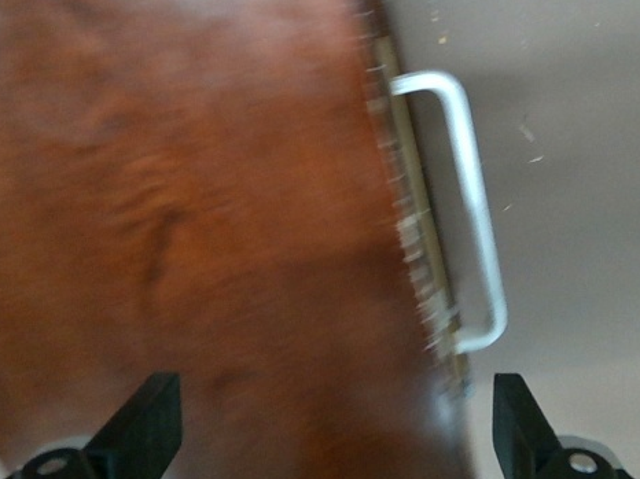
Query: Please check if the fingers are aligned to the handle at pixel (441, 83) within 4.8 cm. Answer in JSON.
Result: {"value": false}
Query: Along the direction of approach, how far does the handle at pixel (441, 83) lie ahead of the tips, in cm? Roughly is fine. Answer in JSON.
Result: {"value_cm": 10}
